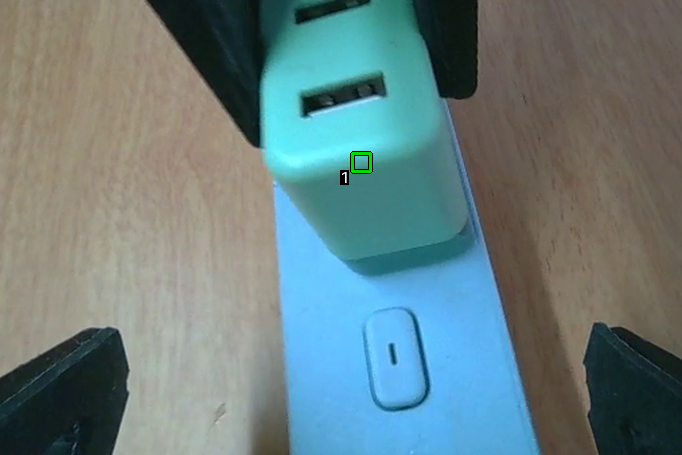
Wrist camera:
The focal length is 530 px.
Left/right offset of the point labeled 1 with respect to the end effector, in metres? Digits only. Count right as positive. 0.001
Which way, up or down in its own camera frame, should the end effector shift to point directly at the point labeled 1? up
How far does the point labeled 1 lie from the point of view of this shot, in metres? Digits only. 0.070
